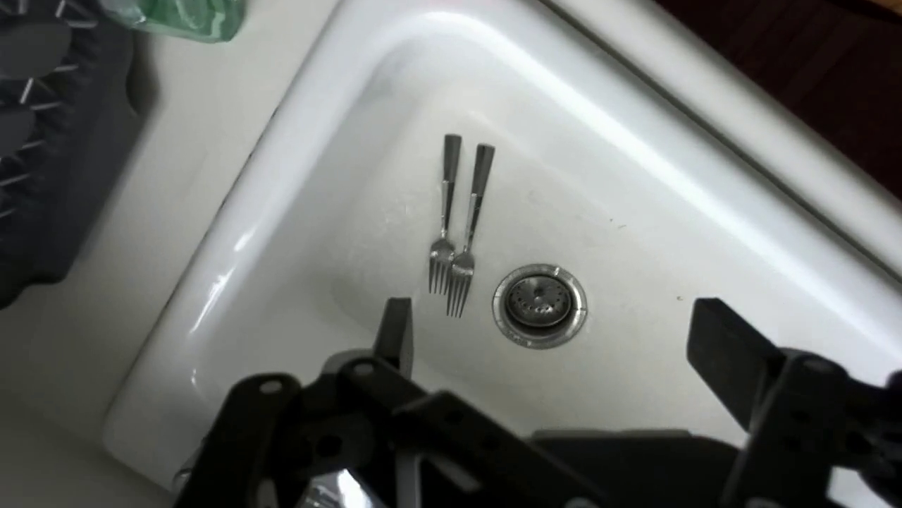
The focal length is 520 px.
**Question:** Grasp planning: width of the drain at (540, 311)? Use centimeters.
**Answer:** around 11 cm

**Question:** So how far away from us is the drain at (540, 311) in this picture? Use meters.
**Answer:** around 0.64 m

